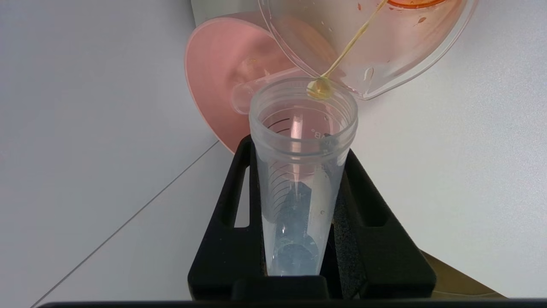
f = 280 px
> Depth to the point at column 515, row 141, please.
19.8 cm
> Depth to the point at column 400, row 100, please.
23.1 cm
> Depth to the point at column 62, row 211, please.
27.7 cm
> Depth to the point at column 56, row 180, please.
25.7 cm
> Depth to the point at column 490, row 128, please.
20.2 cm
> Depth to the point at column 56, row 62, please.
21.3 cm
